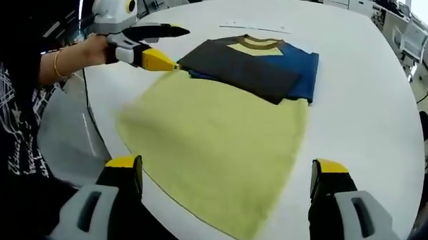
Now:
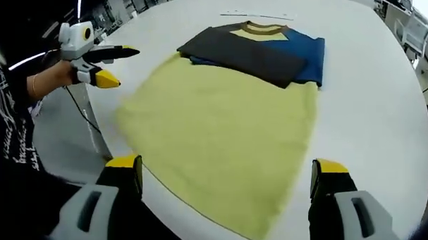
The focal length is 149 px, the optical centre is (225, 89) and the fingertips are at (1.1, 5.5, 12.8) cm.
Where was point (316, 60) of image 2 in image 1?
[309, 75]
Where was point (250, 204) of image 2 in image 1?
[240, 209]
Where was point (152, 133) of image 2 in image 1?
[152, 141]
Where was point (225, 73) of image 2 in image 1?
[221, 88]
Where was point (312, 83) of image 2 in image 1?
[303, 100]
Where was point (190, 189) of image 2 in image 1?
[185, 192]
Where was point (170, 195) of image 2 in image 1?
[167, 197]
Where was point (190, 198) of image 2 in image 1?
[185, 200]
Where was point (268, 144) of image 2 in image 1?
[260, 157]
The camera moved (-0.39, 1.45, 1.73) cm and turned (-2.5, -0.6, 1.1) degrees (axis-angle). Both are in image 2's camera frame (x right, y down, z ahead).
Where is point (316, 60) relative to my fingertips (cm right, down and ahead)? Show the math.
Same point in image 1: (309, 75)
Lens distortion: too large to triangulate
Estimated depth ≈ 23.4 cm
Right of the camera ≈ 16.9 cm
Down from the camera ≈ -5.5 cm
From the fingertips = (right, down, depth) - fingertips = (16.9, -5.5, 23.4) - (1.1, 5.5, 12.8) = (15.8, -11.0, 10.6) cm
If I closed now, would that point be between the fingertips? no
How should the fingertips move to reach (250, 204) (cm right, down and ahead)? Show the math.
Same point in image 1: (240, 209)
Lens distortion: too large to triangulate
Estimated depth ≈ 12.3 cm
Right of the camera ≈ 2.7 cm
Down from the camera ≈ 12.4 cm
From the fingertips = (right, down, depth) - fingertips = (2.7, 12.4, 12.3) - (1.1, 5.5, 12.8) = (1.6, 6.9, -0.5) cm
If I closed now, would that point be between the fingertips? no
